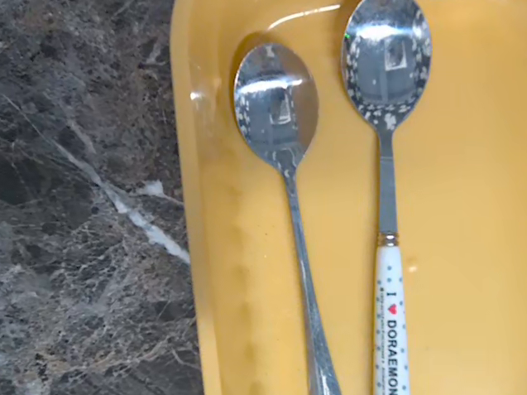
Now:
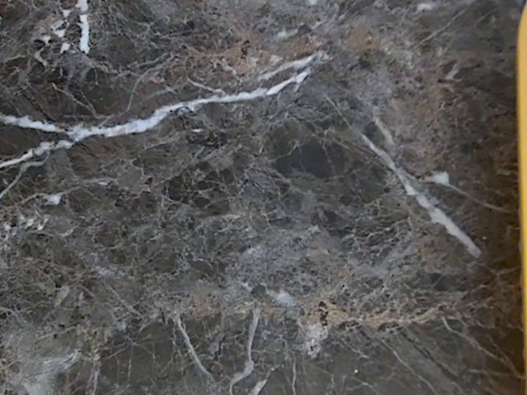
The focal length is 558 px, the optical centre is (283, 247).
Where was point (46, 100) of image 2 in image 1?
out of view
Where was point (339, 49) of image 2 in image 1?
[14, 32]
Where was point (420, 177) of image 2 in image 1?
[131, 190]
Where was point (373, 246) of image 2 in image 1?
[87, 280]
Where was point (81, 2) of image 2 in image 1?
out of view
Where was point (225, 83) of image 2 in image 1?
out of view
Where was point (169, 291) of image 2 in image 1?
out of view
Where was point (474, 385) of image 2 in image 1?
out of view
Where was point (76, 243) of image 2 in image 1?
out of view
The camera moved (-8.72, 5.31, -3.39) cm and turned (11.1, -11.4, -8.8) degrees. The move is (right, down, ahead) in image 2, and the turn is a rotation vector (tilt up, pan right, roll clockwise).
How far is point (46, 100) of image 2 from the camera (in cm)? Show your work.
Same point in image 1: out of view, so can't triangulate
Depth ≈ 34.6 cm
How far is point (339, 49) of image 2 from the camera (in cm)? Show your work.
Same point in image 1: (14, 32)
Lens distortion: small, but non-square pixels can throw off triangulation
Depth ≈ 31.3 cm
